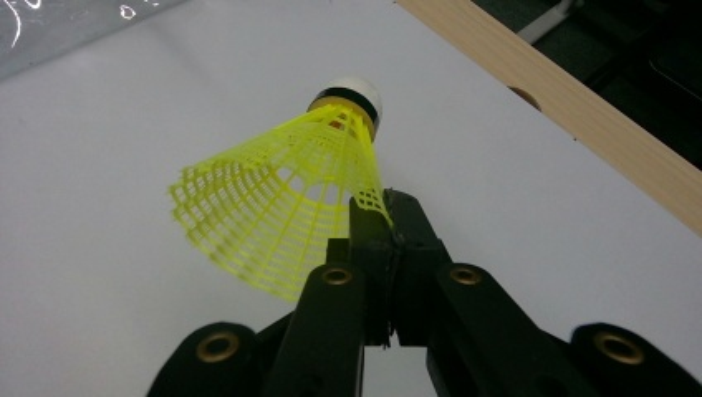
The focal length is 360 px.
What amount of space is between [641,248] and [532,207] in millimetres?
84

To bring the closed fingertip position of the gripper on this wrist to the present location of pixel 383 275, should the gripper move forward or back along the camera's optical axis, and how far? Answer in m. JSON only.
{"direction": "back", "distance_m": 0.035}

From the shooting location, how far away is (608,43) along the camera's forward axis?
135.4 cm

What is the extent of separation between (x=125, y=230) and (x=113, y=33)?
0.164 metres

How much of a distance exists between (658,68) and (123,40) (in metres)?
0.931

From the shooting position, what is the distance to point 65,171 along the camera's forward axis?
0.224m

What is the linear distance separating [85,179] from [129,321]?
0.096 m

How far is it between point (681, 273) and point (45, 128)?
44.7 centimetres

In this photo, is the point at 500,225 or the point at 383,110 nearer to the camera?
the point at 500,225

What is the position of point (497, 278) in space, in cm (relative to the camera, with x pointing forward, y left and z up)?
(23.4, -9.6, -5.3)

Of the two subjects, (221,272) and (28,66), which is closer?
(221,272)

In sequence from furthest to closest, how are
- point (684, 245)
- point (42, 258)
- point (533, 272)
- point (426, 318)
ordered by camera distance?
point (684, 245) > point (533, 272) > point (42, 258) > point (426, 318)

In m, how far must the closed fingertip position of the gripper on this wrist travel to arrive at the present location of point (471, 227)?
0.154

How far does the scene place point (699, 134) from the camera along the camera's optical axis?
1.223 meters

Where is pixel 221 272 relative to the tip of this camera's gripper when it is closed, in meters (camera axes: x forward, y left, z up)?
(0.100, 0.085, -0.037)

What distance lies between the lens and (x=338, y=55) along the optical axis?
29.6 cm

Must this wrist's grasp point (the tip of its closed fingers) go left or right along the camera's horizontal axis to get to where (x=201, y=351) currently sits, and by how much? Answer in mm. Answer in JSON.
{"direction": "left", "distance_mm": 32}

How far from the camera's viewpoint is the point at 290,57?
0.288 m

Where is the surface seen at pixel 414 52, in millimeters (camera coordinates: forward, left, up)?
(309, -55, 126)

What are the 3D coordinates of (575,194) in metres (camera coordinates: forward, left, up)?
(0.270, -0.170, 0.003)

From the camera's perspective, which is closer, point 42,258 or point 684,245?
point 42,258

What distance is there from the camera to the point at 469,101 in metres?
0.294

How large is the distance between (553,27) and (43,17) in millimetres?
1517

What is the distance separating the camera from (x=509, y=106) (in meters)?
0.296

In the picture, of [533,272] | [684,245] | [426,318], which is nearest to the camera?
[426,318]

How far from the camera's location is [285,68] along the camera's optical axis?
0.926ft

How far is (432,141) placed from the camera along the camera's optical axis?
0.272 m
